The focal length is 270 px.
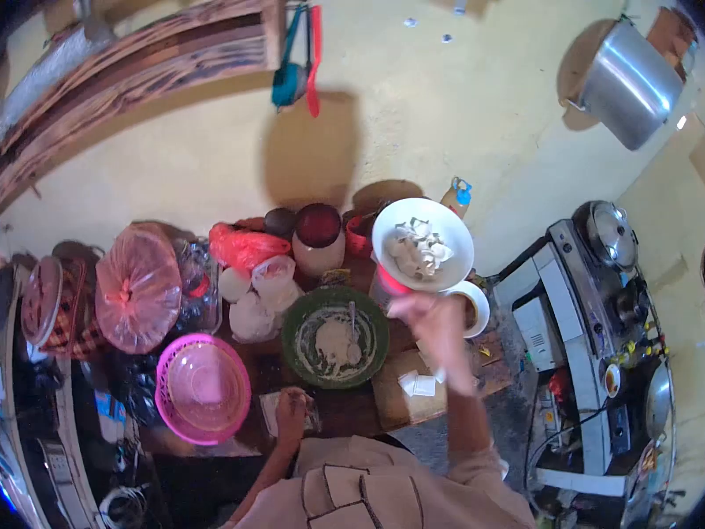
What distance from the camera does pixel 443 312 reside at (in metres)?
0.313

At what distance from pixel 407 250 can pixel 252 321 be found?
36.1 centimetres

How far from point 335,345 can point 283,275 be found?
0.709ft

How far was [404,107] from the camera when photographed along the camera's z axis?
471mm

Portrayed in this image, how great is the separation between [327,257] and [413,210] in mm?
246

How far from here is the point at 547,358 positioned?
125.0 centimetres

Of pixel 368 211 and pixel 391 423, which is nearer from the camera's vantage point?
pixel 391 423

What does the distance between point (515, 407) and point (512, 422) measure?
108 mm

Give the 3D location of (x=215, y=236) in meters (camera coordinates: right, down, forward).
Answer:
(-0.344, -0.071, 0.620)

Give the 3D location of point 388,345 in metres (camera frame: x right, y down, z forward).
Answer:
(0.085, 0.194, 0.629)

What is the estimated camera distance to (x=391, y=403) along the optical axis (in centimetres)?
59.0

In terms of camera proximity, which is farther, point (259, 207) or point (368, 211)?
point (368, 211)

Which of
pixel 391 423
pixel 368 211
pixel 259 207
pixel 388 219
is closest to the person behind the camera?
pixel 388 219

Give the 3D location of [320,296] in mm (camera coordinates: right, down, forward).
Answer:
(-82, 80, 680)

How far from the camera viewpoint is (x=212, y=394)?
21.95 inches

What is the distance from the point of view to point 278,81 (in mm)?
363

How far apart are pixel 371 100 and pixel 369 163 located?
17.6 centimetres

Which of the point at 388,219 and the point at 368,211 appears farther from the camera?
the point at 368,211

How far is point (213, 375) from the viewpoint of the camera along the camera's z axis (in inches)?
22.38

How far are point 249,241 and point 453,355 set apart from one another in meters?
0.480

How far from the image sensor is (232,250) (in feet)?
1.900

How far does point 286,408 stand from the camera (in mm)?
436

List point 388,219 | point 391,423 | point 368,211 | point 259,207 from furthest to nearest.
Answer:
point 368,211 > point 259,207 > point 391,423 > point 388,219
